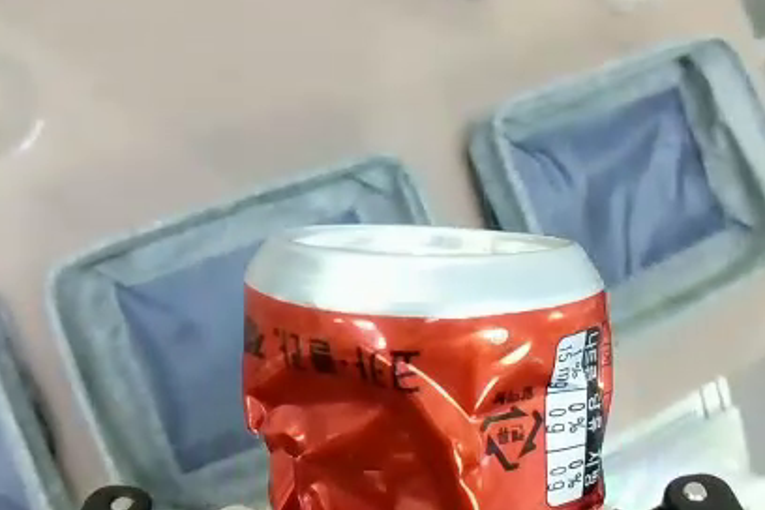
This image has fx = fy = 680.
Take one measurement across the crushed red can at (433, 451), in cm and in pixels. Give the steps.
Physical size ≈ 5.2 cm
Opposite edges: (270, 455), (600, 447)
Size in the image = sqrt((600 - 270)^2 + (455 - 447)^2) = 330 px
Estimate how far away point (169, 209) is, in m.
0.535
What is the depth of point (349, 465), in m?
0.096
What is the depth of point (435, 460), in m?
0.093
